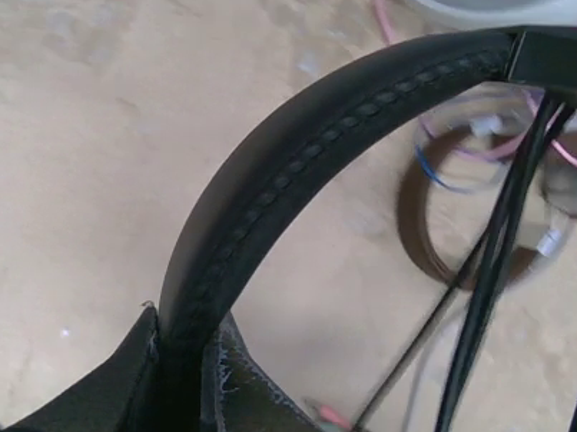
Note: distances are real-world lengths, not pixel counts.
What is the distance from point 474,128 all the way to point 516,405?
0.293 metres

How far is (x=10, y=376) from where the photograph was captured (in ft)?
1.305

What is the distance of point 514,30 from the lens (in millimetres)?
114

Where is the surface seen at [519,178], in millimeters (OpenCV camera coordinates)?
(56, -9, 157)

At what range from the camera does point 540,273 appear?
621 millimetres

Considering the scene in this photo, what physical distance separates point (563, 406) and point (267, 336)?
360 millimetres

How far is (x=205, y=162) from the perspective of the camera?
1.464 feet

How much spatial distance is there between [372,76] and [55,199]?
1.101ft

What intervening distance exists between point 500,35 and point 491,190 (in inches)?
19.15

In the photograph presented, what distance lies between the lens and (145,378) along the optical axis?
95mm

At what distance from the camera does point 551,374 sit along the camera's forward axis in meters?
0.646

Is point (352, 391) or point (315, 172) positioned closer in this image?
point (315, 172)

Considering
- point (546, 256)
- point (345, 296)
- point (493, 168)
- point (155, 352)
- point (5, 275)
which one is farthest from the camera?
point (546, 256)

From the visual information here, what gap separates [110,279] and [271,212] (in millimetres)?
339

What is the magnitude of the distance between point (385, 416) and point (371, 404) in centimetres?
2.1

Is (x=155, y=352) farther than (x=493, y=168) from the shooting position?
No

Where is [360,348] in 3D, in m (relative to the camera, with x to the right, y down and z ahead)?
(0.059, 0.112, 0.530)

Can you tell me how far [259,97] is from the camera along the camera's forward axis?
460 millimetres

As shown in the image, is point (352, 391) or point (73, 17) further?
point (352, 391)

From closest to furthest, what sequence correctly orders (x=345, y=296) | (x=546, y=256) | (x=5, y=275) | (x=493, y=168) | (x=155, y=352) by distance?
(x=155, y=352) < (x=5, y=275) < (x=345, y=296) < (x=493, y=168) < (x=546, y=256)

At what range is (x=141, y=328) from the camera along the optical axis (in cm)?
12.0

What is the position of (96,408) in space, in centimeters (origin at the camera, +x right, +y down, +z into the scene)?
(-2.6, 2.6, 8.1)

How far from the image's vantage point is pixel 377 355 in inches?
21.24
